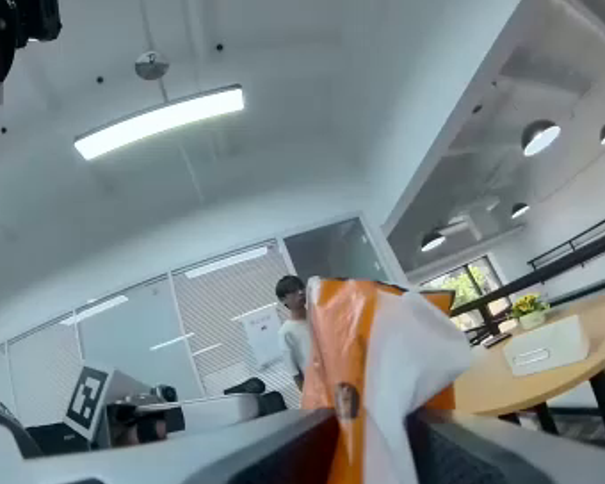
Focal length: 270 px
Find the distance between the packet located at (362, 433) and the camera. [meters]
The camera is 0.090 m from the packet located at (362, 433).
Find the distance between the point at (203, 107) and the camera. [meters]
The camera is 1.696 m from the point at (203, 107).
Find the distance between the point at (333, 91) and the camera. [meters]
The camera is 2.669 m from the point at (333, 91).
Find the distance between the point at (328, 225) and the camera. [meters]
The camera is 2.612 m from the point at (328, 225).
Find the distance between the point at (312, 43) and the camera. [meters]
The camera is 2.183 m from the point at (312, 43).
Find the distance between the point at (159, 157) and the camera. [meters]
The camera is 2.680 m from the point at (159, 157).
